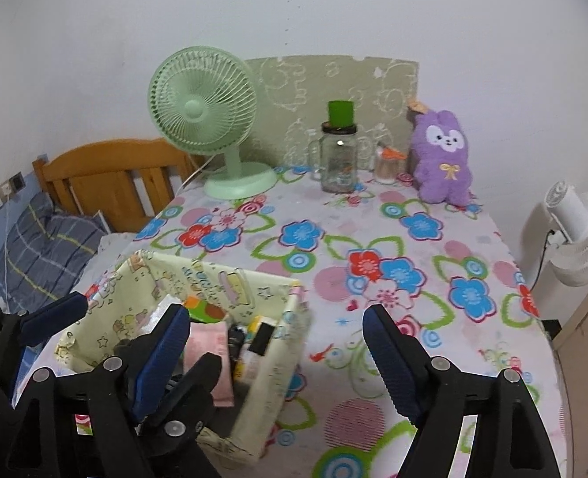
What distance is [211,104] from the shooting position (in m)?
0.402

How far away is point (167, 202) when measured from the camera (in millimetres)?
798

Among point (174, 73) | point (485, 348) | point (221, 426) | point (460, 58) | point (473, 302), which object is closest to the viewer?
point (221, 426)

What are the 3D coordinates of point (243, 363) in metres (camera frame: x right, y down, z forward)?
(-0.041, 0.104, 0.209)

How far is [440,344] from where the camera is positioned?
0.267 meters

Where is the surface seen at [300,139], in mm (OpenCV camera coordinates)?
(19, -247, 647)

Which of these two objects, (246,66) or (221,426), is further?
(246,66)

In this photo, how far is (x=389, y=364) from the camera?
0.088 metres

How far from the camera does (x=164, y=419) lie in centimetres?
7.0

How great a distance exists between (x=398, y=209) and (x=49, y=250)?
1110mm

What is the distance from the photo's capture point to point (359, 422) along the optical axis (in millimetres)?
210

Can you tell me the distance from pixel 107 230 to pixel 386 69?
3.440ft

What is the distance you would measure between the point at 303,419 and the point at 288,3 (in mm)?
730

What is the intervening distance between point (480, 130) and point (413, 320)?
53.4 centimetres

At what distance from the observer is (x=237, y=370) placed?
0.204 meters

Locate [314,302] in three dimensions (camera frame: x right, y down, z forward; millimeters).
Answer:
(26, 80, 335)

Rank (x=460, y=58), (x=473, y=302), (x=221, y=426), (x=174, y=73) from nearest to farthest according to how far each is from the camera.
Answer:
(x=221, y=426)
(x=473, y=302)
(x=174, y=73)
(x=460, y=58)

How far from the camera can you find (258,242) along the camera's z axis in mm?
441

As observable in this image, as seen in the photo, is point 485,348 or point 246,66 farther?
point 246,66

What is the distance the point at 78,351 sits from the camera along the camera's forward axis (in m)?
0.184

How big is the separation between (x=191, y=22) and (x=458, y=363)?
0.839 meters

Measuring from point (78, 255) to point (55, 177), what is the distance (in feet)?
1.558
